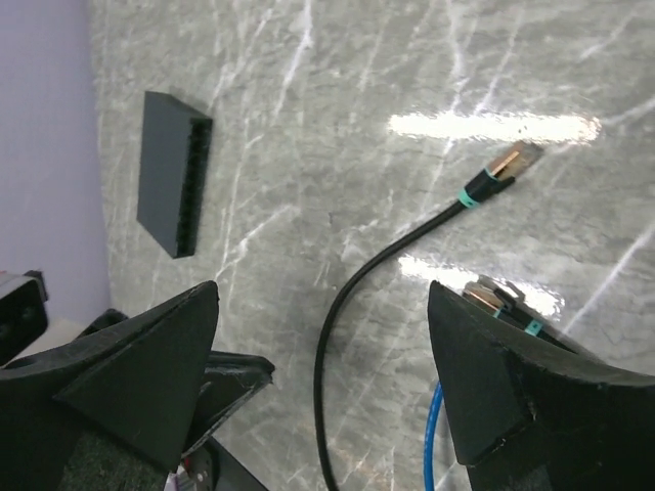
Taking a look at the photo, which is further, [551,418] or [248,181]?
[248,181]

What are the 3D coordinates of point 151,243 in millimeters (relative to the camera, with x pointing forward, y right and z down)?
(538, -246, 1)

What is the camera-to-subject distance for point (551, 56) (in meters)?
0.194

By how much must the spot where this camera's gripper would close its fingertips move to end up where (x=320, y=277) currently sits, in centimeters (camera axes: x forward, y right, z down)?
(17.6, -0.6, 0.9)

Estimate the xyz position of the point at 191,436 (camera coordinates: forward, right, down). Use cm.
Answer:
(25.1, -9.0, 12.1)

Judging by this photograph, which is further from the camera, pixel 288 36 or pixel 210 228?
pixel 210 228

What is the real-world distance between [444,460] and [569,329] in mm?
128

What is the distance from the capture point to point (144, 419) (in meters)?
0.093

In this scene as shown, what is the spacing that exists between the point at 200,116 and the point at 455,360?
1.176ft

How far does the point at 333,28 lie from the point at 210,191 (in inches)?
8.36

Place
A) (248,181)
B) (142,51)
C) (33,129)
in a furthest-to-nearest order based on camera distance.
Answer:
(33,129) > (142,51) > (248,181)

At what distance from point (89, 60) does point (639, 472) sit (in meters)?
0.796

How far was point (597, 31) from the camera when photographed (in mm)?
180

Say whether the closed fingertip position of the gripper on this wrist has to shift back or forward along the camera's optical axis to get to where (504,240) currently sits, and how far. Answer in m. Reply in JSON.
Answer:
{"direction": "forward", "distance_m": 0.073}

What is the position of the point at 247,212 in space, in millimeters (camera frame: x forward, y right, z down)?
(381, -83, -29)

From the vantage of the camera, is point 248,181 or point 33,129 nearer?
point 248,181

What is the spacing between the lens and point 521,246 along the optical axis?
8.51 inches

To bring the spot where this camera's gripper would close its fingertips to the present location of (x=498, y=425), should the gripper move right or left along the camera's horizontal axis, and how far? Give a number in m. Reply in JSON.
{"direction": "right", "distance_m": 0.039}

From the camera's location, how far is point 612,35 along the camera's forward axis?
0.177 m

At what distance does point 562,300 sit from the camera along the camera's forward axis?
0.676 ft

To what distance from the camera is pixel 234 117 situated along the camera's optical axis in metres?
0.373

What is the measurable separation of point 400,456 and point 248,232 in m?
0.231

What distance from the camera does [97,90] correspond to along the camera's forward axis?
0.594 metres

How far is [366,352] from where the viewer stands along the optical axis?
0.303m

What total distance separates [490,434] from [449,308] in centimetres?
3.9

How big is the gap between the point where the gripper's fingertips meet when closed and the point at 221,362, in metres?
0.130

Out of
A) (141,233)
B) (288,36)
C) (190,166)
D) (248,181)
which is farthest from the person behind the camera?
(141,233)
